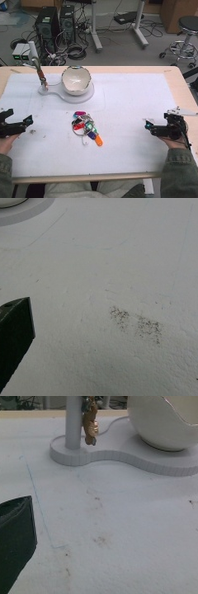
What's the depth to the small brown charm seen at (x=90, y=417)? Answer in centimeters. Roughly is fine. 25
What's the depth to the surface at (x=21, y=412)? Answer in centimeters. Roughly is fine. 42
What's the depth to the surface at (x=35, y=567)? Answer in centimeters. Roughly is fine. 17
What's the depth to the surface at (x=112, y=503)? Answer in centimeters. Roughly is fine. 23
